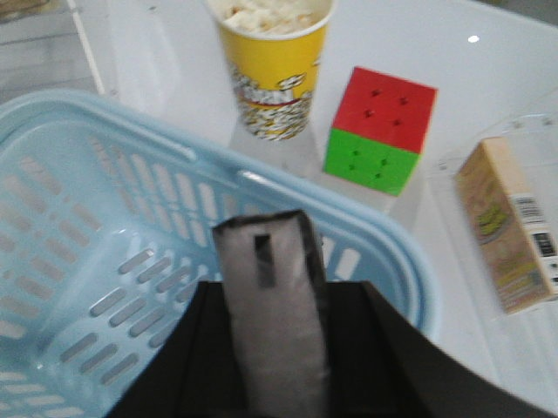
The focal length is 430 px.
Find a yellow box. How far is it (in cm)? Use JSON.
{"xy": [504, 213], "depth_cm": 39.3}
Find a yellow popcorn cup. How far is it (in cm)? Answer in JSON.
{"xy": [272, 67], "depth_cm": 38.6}
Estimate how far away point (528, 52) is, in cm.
58.4
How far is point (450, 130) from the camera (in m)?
0.520
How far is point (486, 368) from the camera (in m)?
0.402
